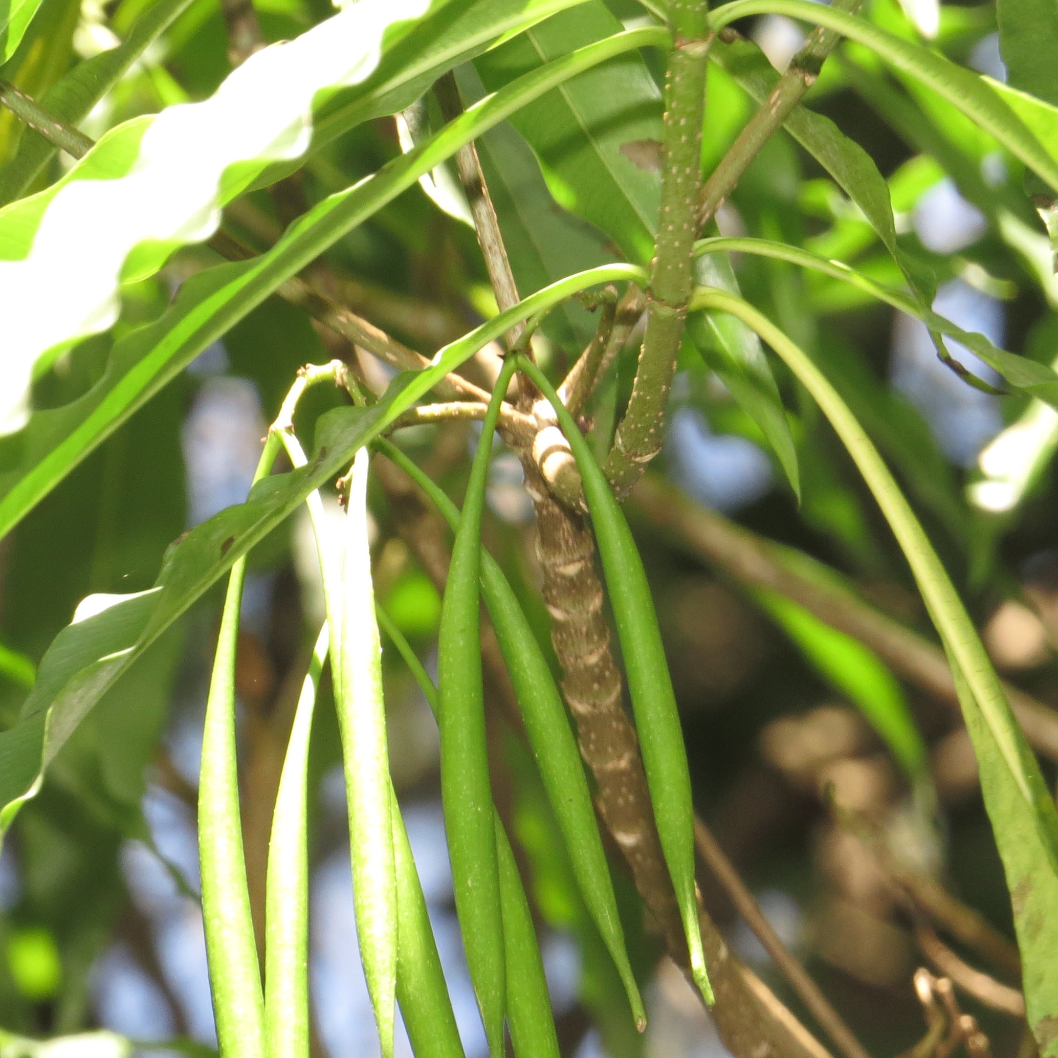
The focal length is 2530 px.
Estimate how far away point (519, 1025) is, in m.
0.365
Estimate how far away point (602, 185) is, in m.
0.471
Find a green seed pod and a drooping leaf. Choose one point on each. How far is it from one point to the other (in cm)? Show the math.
Green seed pod: pixel (641, 678), depth: about 37.1 cm
Drooping leaf: pixel (177, 588), depth: about 37.6 cm
Gap in the image plane: about 7.0 cm
Depth gap = 37.6 - 37.1 = 0.5 cm
Distance = sqrt(gap in the image plane^2 + depth gap^2) = sqrt(7.0^2 + 0.5^2) = 7.0 cm
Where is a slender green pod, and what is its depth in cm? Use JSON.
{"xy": [291, 1020], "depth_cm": 34.6}
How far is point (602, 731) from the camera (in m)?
0.412
